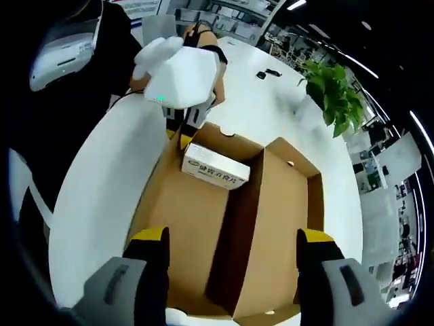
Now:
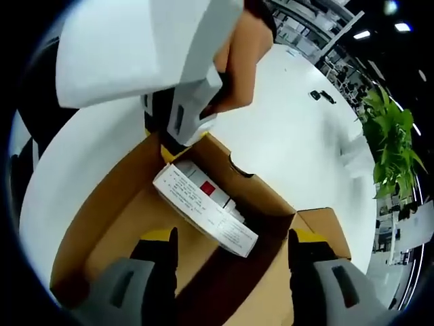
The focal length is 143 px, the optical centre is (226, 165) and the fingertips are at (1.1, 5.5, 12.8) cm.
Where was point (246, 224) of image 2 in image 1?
[240, 162]
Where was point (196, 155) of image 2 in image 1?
[200, 136]
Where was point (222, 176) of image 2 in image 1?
[217, 143]
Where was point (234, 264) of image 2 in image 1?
[243, 192]
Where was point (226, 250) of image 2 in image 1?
[235, 189]
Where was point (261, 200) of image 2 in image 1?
[243, 148]
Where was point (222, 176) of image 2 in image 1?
[218, 143]
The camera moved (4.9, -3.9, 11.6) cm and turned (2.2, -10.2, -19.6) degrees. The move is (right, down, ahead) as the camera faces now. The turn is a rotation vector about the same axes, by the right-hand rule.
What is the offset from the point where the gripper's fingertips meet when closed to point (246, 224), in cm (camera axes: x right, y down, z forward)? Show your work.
Match in image 1: (240, 162)
Lens distortion: too large to triangulate
Estimated depth: about 17.8 cm
Right of the camera: about 2.7 cm
Down from the camera: about 7.8 cm
From the fingertips = (right, down, depth) - fingertips = (2.7, 7.8, 17.8) - (1.1, 5.5, 12.8) = (1.6, 2.3, 5.0) cm
Would closing now pinch that exact spot? no
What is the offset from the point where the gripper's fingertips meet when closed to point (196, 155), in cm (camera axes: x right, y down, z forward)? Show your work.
Match in image 1: (200, 136)
Lens distortion: small
With the camera's turn undone = (200, 136) rotated by (-2.2, 10.2, 19.6) degrees = (235, 139)
Shift in x = 235 - 196 = 39 px
Pixels from centre = 235 - 226 = 9 px
Depth = (focal length * move right - pixels from centre * move ahead) / shift = (143 * 4.9 - 9 * 11.6) / 39 = (700.7 - 104.4) / 39 = 596.3 / 39 = 15.3 cm
Right of the camera = (x - centre x) * depth / focal length = (196 - 226) * 15.3 / 143 = -3.2 cm
Down from the camera = (y - centre y) * depth / focal length = (155 - 165) * 15.3 / 143 = -1.1 cm
From the fingertips = (right, down, depth) - fingertips = (-3.2, -1.1, 15.3) - (1.1, 5.5, 12.8) = (-4.3, -6.6, 2.5) cm
Would closing now pinch that exact spot? no
